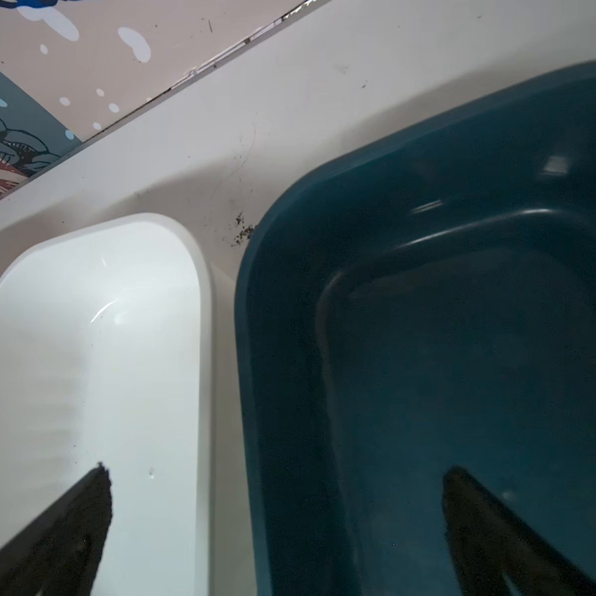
### Suppose two grippers wait at opposite side edges of the image. Which one, right or left, has the shorter reach to the white tub at x=88, y=388?
Left

### Would the right arm have the shorter reach to the white tub at x=88, y=388, if arms stood at the photo's left and right edges?
No

### If you push the dark teal-blue tub at x=495, y=292 toward the centre of the photo, on which side of it are you, right or left?
Right

